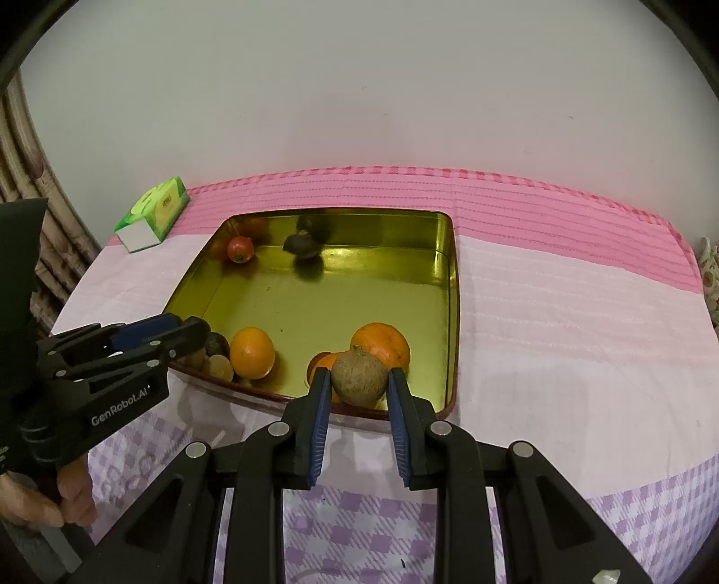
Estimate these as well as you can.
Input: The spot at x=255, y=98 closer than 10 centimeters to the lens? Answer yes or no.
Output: no
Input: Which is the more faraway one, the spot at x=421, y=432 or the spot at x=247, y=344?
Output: the spot at x=247, y=344
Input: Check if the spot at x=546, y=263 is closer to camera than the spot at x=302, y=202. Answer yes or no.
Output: yes
